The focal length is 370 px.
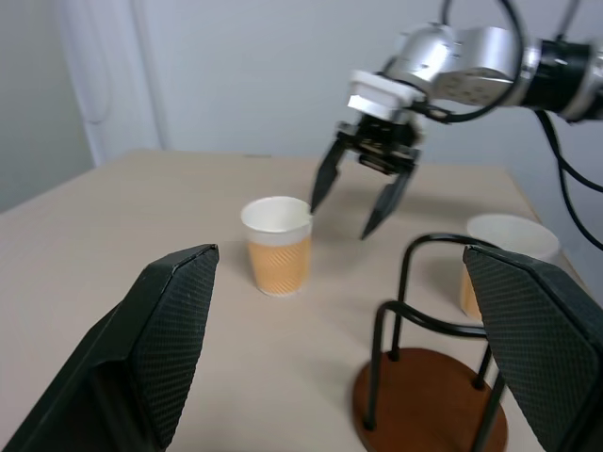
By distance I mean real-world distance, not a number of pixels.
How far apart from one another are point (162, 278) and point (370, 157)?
29.7 cm

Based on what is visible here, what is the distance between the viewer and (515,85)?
31.5cm

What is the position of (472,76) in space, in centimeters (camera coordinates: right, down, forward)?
(14.9, -13.3, 32.2)

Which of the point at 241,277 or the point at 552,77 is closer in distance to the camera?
the point at 552,77

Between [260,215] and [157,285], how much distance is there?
1.023 feet

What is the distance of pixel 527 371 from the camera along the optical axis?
75 mm

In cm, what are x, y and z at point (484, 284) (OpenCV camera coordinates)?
(4.6, 1.4, 9.4)

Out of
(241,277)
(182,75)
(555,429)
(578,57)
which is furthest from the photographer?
(182,75)

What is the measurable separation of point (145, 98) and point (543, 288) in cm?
104.0

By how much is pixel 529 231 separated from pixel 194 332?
1.140 feet

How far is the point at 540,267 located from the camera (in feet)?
0.25

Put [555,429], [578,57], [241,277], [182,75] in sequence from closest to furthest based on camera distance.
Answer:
[555,429] < [578,57] < [241,277] < [182,75]

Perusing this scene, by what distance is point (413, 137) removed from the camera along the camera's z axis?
329 mm

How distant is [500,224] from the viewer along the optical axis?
0.35 m

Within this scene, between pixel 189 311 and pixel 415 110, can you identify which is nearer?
pixel 189 311

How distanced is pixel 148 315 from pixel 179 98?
96.4 cm

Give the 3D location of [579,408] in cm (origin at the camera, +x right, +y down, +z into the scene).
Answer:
(4.6, 3.0, 6.1)

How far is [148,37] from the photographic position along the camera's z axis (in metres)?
0.86

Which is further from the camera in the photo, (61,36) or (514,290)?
(61,36)

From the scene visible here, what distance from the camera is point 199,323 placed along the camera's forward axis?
0.286ft

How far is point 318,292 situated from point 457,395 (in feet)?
0.54

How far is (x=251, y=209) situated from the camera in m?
0.38

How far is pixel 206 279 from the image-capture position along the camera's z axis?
93 mm
